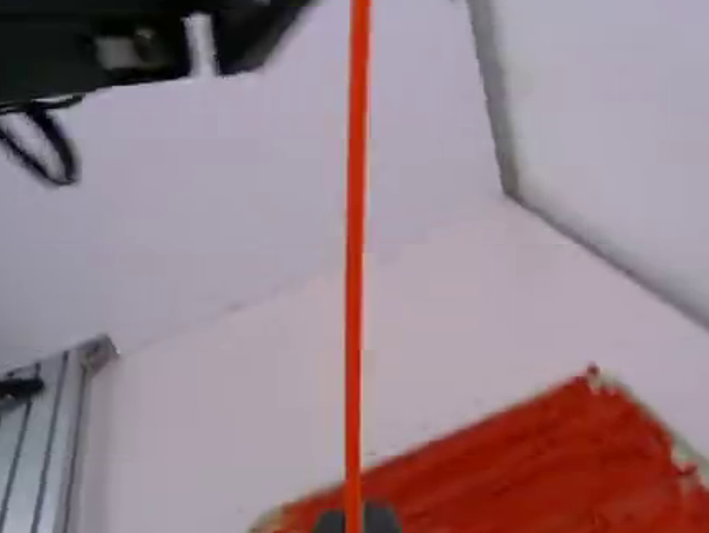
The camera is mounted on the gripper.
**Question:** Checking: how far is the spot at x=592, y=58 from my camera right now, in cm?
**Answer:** Around 70 cm.

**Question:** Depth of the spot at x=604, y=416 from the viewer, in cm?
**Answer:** Roughly 57 cm.

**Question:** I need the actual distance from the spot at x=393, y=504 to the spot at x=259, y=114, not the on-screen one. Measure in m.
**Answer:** 0.52 m or so.

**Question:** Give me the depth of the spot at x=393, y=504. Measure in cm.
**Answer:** Looks like 55 cm.

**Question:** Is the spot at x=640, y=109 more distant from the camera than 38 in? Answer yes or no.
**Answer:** No

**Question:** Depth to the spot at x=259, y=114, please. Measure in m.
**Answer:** Its depth is about 0.84 m.

